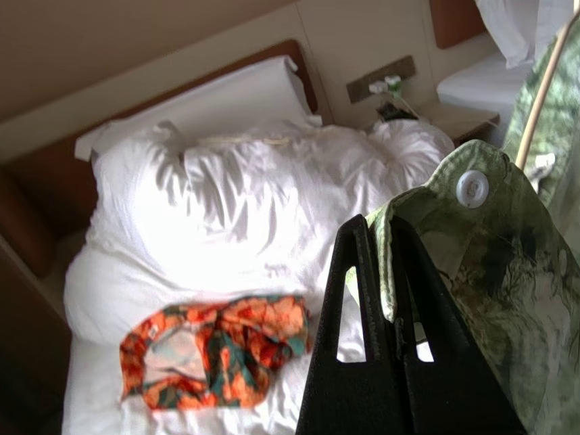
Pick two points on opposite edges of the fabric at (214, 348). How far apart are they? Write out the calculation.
True size: about 20.6 cm
Endpoints: (212, 304), (218, 405)
Apparent size = sqrt((218 - 212)^2 + (405 - 304)^2) = 101 px
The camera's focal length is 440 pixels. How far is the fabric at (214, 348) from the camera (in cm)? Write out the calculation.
Depth = focal length * true size / apparent size = 440 * 20.6 / 101 = 89.7 cm
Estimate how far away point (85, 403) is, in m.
0.988
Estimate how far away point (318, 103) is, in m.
1.819
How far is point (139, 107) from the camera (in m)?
1.523
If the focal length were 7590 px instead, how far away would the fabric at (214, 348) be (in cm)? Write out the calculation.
Depth = focal length * true size / apparent size = 7590 * 20.6 / 101 = 1548.1 cm
